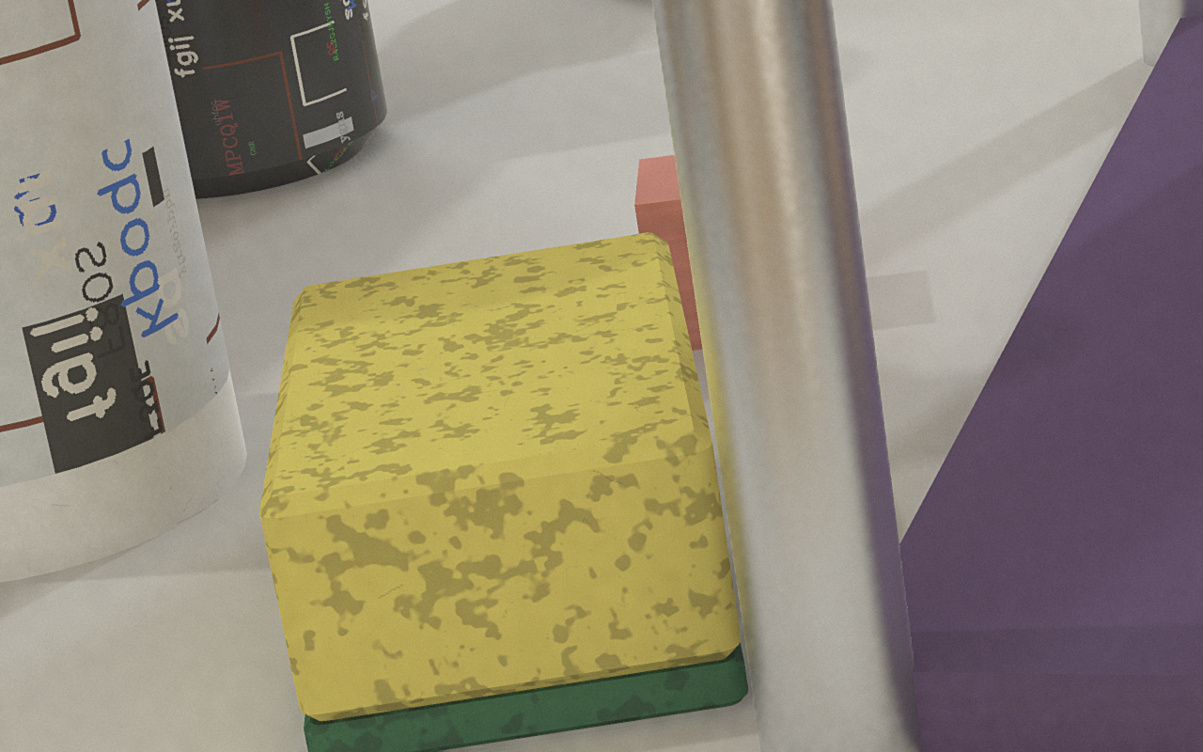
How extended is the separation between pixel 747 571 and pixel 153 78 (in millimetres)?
149

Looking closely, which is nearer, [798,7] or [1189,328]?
[798,7]

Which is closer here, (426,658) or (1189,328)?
(426,658)

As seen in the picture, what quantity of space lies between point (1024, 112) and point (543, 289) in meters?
0.203

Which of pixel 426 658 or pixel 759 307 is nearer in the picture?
pixel 759 307

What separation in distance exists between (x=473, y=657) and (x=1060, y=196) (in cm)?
21.2

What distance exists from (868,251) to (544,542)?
0.180 meters

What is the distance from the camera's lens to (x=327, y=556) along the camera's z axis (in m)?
0.361

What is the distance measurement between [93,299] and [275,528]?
0.091 m

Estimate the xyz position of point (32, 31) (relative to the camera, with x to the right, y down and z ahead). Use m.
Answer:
(-0.081, -0.049, 0.423)

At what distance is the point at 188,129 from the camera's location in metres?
0.613

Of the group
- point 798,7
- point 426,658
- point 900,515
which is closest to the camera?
point 798,7

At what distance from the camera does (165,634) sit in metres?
0.418

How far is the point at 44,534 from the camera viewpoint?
1.454 ft

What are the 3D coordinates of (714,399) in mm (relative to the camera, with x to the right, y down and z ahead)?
(13, 3, 337)

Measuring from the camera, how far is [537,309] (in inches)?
16.18

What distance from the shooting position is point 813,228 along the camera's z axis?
1.065 ft

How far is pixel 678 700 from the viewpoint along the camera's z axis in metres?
0.370

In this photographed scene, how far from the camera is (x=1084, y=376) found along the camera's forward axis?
0.428 metres

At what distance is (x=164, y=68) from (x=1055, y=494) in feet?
0.504

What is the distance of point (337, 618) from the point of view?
0.364 meters

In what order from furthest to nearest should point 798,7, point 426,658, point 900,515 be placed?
1. point 900,515
2. point 426,658
3. point 798,7

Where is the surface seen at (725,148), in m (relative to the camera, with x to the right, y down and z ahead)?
(0.013, -0.025, 0.321)
